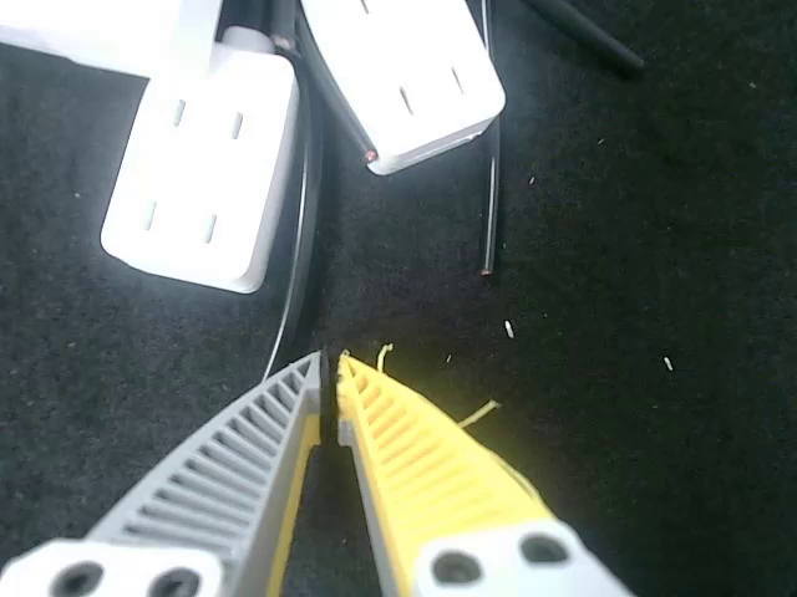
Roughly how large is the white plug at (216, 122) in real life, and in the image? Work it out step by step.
True size ≈ 6.6 cm
Edge pixels: (177, 278), (240, 27)
Apparent size = √((240 − 177)² + (278 − 27)²) = 259 px
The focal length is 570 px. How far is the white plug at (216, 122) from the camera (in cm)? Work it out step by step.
Distance from the camera = focal length × true size ÷ apparent size = 570 × 6.6 ÷ 259 = 14.5 cm
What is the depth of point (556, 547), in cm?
7.6
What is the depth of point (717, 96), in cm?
16.8
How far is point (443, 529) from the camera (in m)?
0.082
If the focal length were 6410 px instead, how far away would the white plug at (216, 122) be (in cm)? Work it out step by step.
Distance from the camera = focal length × true size ÷ apparent size = 6410 × 6.6 ÷ 259 = 163.3 cm
